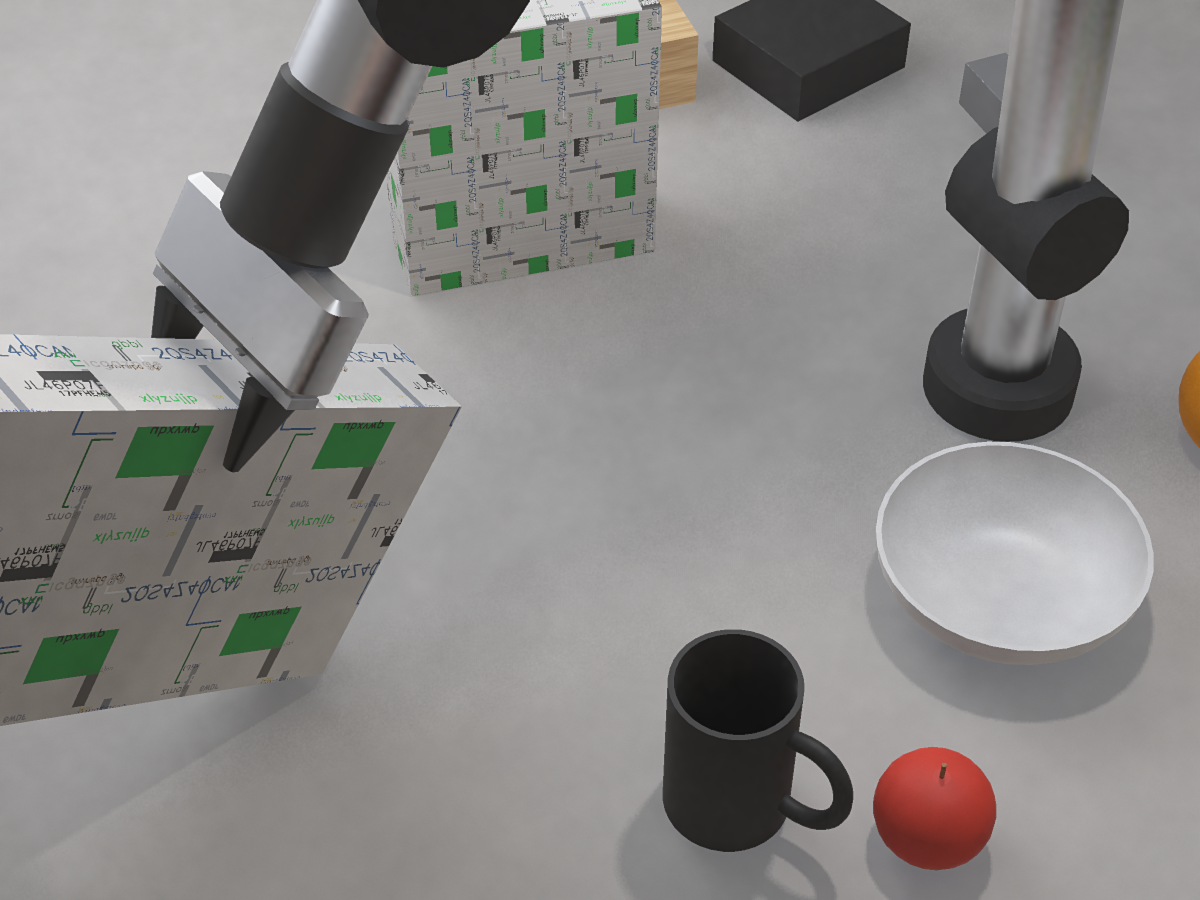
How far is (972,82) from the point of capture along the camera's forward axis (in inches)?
54.89

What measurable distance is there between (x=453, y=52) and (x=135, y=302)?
0.54 meters

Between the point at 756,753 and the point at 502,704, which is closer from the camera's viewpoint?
the point at 756,753

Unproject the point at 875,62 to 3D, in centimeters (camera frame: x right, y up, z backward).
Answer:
(20.2, 28.3, -142.3)

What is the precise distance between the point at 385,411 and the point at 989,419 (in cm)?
40.8

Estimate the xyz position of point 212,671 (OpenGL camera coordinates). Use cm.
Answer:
(-19.5, -11.2, -98.1)

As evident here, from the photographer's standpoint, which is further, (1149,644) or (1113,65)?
(1113,65)

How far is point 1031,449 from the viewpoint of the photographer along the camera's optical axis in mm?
1120

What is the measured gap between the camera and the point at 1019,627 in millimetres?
1085

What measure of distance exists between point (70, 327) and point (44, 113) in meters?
0.23

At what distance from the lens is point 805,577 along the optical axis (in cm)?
111.5

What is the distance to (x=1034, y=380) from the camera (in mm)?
1175

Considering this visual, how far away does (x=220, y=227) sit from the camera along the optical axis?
863 mm

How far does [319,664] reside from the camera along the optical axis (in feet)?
3.43

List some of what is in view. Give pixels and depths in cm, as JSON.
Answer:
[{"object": "box", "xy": [809, 49], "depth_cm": 139.9}, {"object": "bowl", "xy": [1013, 552], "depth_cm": 112.2}]

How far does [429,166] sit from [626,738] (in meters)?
0.39

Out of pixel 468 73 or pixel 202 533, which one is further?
pixel 468 73

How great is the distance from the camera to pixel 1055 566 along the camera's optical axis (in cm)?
111.4
